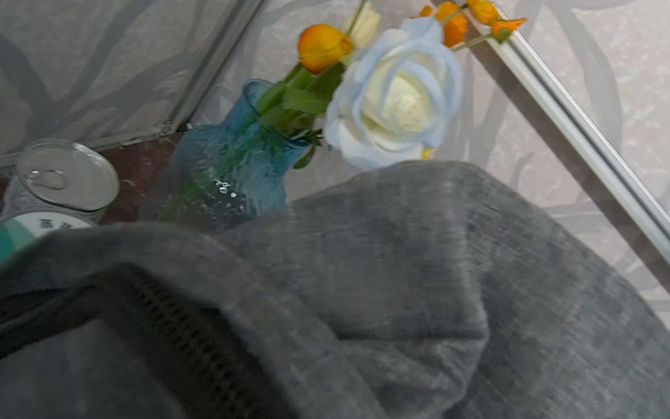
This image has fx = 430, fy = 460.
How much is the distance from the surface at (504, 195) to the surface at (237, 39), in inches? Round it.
about 23 in
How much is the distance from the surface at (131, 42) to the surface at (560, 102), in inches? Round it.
about 19 in
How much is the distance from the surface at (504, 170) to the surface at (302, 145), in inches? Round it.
about 11 in
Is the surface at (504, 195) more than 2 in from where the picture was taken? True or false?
true
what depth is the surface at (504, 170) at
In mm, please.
about 532 mm
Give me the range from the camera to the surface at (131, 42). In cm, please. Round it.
about 52 cm
